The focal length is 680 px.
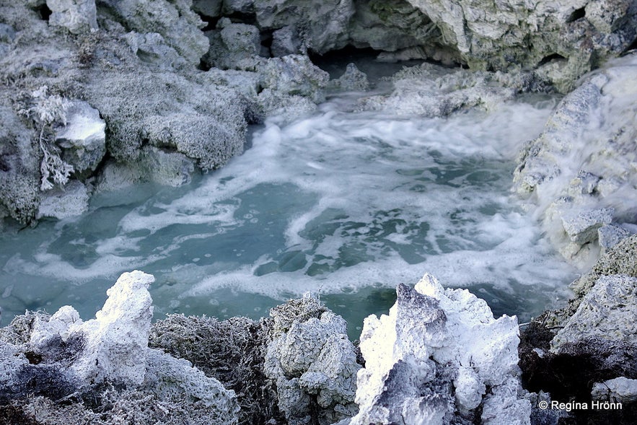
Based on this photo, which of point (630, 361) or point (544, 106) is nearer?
point (630, 361)

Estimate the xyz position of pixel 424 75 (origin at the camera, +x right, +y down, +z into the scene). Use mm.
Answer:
(1169, -1512, 7492)

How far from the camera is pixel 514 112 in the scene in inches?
255

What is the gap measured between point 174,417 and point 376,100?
523 cm

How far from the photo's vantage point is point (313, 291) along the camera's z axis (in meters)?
4.45

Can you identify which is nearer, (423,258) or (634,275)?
(634,275)

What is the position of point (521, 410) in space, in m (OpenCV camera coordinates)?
(0.62, 0.61, 2.09)

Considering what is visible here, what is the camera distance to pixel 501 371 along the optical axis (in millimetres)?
2141

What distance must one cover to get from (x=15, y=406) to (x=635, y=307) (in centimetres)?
248

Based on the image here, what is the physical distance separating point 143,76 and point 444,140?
2.77 meters

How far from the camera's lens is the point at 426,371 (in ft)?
6.86

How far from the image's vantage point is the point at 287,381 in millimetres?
2615

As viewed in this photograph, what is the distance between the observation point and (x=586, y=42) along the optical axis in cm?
602

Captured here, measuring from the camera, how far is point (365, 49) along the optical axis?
8.12m

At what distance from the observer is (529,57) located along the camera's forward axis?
22.2 ft

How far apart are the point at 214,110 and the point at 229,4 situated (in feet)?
5.22

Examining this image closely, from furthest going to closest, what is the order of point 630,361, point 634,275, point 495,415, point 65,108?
point 65,108 → point 634,275 → point 630,361 → point 495,415

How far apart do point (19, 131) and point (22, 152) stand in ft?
0.58

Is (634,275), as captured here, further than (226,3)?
No

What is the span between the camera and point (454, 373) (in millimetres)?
2127

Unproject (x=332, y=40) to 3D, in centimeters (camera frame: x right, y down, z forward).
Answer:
(15, -193, 763)

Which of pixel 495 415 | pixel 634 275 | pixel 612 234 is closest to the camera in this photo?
pixel 495 415

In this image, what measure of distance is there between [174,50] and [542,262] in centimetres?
391
